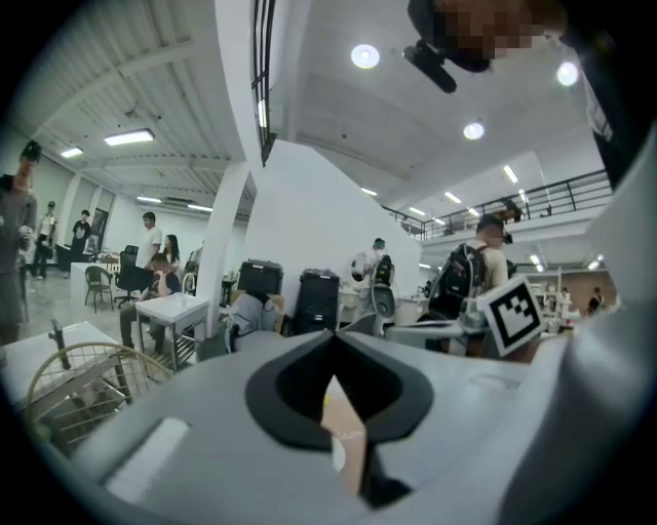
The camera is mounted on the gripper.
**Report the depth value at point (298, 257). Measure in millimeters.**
2732 millimeters

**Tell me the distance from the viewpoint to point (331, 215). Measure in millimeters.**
2970 millimeters

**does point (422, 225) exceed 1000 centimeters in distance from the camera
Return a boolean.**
false

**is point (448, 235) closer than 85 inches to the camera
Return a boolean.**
false

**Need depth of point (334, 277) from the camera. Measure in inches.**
84 inches

